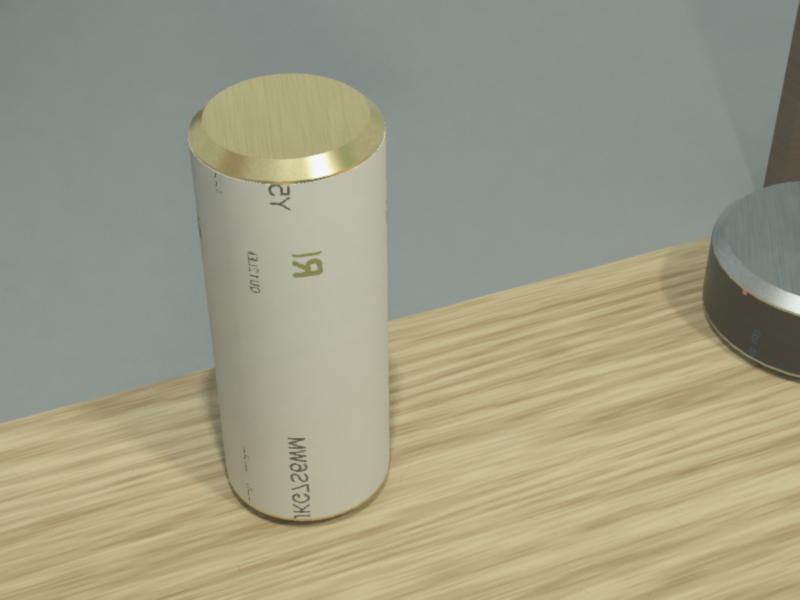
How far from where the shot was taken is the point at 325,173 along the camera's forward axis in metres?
0.346

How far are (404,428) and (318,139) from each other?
140 millimetres

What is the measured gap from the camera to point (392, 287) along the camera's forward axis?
1635 millimetres

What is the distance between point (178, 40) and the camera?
84.18 inches

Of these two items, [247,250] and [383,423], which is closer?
[247,250]

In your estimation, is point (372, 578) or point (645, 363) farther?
point (645, 363)

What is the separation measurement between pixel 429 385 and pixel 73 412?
124 millimetres

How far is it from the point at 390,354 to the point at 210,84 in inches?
62.95

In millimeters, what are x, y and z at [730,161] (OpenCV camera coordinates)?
(453, -190, 1854)

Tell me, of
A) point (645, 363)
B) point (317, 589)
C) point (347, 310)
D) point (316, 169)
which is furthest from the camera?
point (645, 363)

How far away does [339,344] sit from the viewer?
38.2 centimetres

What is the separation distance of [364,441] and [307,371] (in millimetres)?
39

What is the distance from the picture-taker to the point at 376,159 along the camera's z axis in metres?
0.358

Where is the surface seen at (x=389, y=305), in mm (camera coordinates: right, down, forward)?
(-12, 7, 1607)

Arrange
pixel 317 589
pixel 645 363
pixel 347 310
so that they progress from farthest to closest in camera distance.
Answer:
1. pixel 645 363
2. pixel 317 589
3. pixel 347 310

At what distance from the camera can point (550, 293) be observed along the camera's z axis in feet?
1.701

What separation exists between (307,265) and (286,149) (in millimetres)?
32

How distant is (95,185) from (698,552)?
1501 mm

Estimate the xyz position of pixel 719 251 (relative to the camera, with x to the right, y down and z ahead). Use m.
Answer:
(0.115, -0.017, 0.485)

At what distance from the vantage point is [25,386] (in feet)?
4.911

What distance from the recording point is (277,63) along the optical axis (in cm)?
207.8

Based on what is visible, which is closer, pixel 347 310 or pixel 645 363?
pixel 347 310

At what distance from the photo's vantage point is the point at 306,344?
1.239 ft
